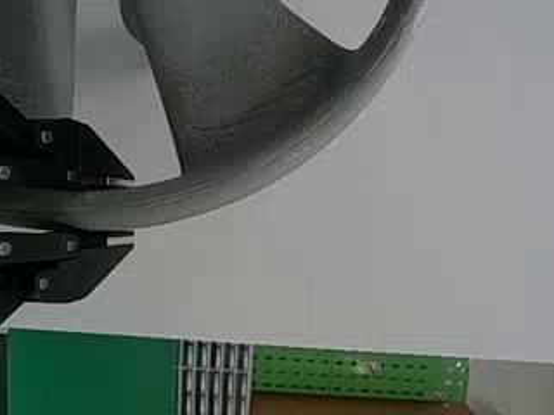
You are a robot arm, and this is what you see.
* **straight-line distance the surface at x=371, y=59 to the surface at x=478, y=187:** 282 mm
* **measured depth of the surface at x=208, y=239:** 367 mm
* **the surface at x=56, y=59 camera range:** 151 mm
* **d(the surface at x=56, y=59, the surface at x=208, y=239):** 236 mm
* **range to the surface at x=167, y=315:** 374 mm
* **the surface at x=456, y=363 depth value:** 1277 mm
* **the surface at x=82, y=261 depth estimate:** 123 mm
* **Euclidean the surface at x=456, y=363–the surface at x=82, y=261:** 1445 mm
